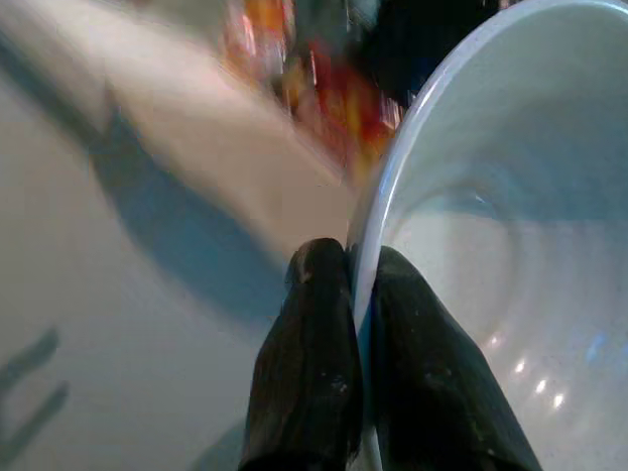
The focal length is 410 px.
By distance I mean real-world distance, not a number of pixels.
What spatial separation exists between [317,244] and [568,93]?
89mm

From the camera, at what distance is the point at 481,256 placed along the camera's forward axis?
0.458 ft

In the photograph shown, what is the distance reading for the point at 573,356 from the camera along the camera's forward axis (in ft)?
0.48

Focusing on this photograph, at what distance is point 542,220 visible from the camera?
144mm

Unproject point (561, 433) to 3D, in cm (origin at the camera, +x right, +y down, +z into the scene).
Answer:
(8.5, 6.8, 14.1)

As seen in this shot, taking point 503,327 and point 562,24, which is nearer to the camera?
point 562,24

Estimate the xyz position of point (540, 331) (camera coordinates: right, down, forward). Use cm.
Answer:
(8.2, 3.4, 14.6)

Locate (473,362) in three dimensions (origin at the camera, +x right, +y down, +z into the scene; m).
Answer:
(0.024, 0.019, 0.061)

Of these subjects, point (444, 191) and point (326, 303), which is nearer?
point (326, 303)

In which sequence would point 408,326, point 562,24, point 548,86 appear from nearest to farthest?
point 408,326 < point 562,24 < point 548,86

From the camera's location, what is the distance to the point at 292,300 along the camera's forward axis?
2.71 inches

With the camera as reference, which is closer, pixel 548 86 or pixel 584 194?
pixel 548 86

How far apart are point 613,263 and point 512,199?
0.04m

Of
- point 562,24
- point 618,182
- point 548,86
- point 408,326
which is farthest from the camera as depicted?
point 618,182

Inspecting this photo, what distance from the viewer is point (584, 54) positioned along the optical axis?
0.10 meters

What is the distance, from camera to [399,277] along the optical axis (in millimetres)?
72

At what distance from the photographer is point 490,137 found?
12.3cm

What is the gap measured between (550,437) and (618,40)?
4.88 inches

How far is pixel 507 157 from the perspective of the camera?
131 mm

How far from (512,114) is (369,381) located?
91 mm

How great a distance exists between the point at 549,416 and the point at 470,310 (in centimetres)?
4.7

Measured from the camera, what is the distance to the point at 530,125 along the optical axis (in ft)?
0.41

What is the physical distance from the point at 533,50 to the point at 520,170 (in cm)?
5.0
